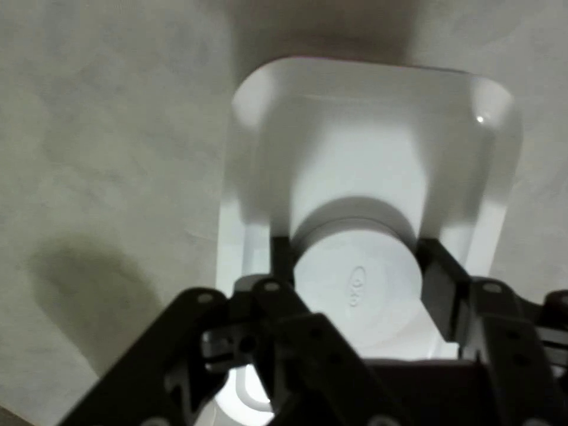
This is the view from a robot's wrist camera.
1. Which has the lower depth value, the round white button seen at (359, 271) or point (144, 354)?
point (144, 354)
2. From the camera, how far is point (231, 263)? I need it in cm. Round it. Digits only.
17
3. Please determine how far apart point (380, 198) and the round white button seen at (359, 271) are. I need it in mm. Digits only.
30
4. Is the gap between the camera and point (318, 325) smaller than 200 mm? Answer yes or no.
Yes.
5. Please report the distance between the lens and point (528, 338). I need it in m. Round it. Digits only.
0.10
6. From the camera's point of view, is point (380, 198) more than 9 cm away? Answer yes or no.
Yes.
